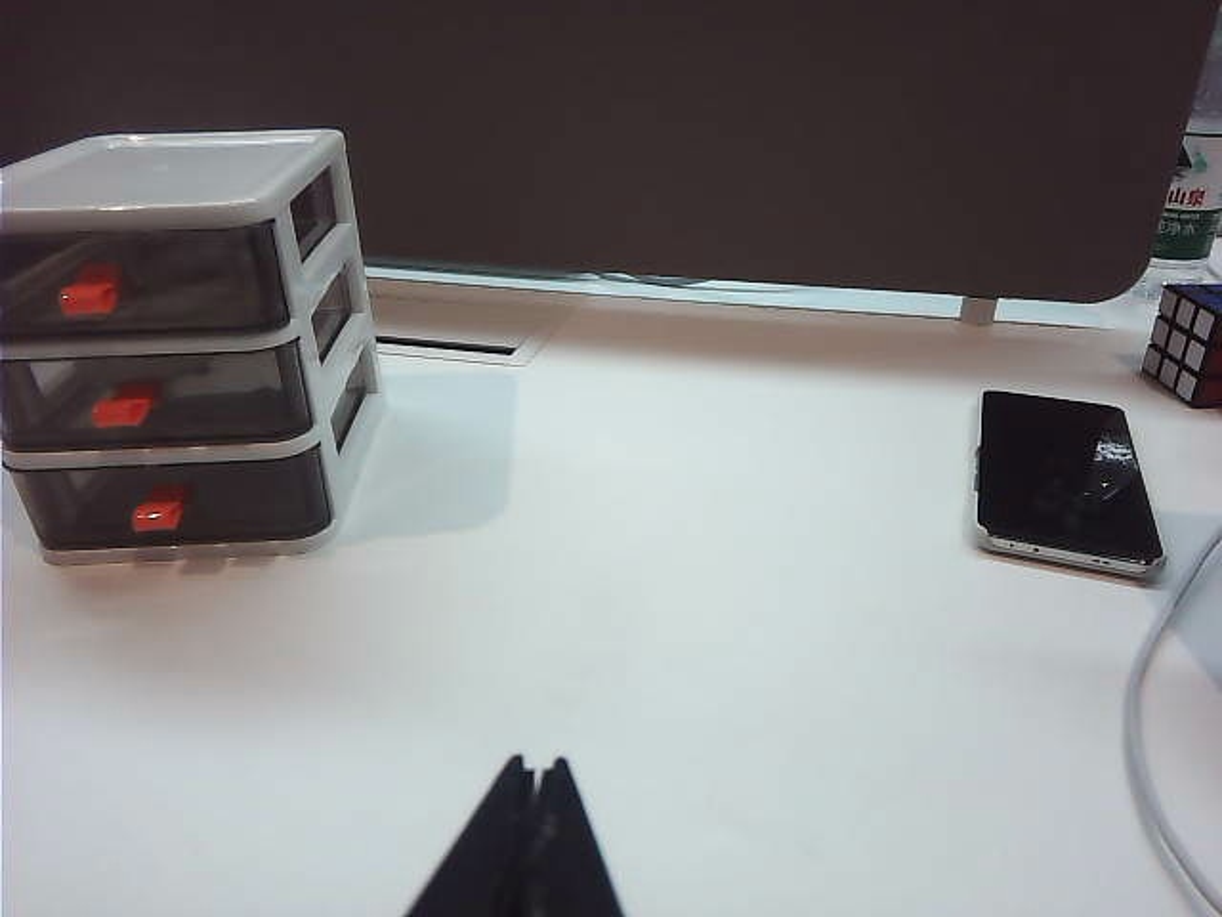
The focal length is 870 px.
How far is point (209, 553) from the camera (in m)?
0.39
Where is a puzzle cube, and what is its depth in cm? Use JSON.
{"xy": [1184, 344], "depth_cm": 51.4}
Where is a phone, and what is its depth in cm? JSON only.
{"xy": [1068, 484], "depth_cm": 42.0}
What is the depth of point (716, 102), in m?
0.58
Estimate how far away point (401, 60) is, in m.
0.64
